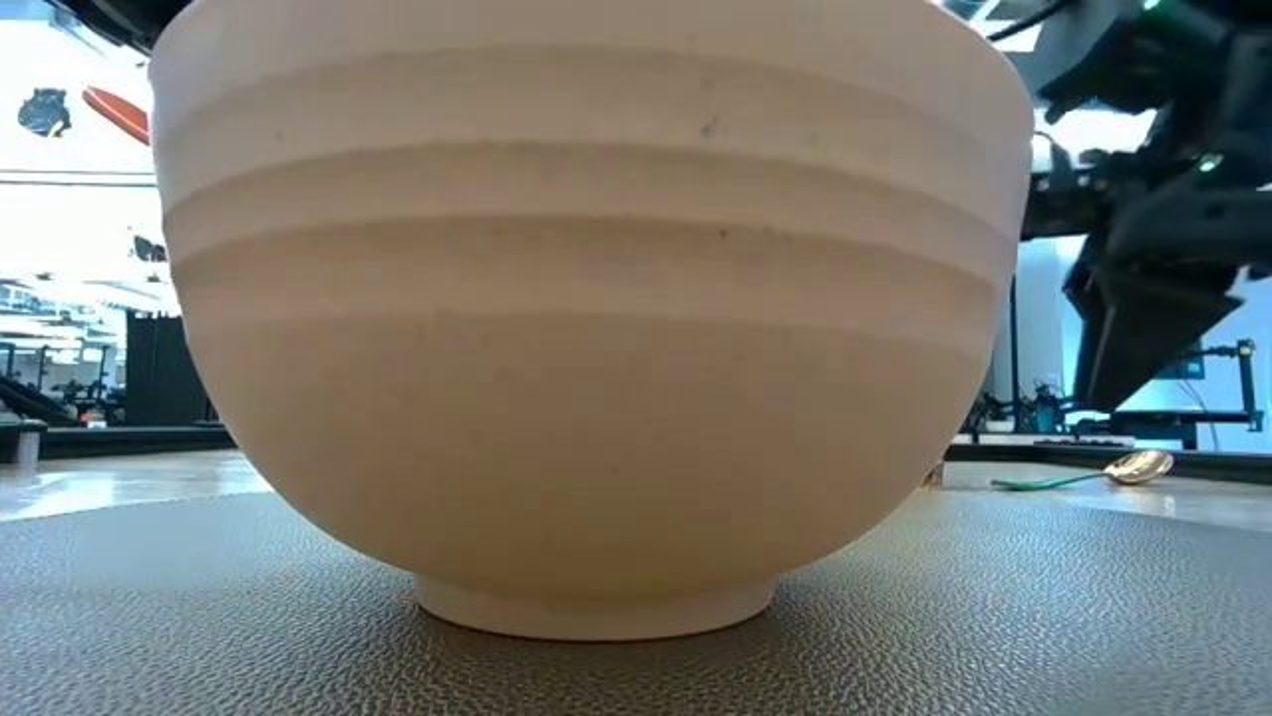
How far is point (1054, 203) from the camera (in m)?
0.353
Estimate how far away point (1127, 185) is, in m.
0.345
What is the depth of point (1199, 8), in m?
0.315
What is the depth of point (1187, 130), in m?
0.338
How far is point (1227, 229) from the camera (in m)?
0.277
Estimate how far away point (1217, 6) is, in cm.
32.2
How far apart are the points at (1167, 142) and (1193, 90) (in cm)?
2.9
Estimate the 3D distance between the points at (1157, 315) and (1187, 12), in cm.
14.6
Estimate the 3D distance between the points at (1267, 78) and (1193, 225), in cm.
11.6
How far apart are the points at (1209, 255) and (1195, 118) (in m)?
0.107
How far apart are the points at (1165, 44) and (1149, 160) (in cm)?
5.8
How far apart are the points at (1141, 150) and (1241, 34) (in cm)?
6.6
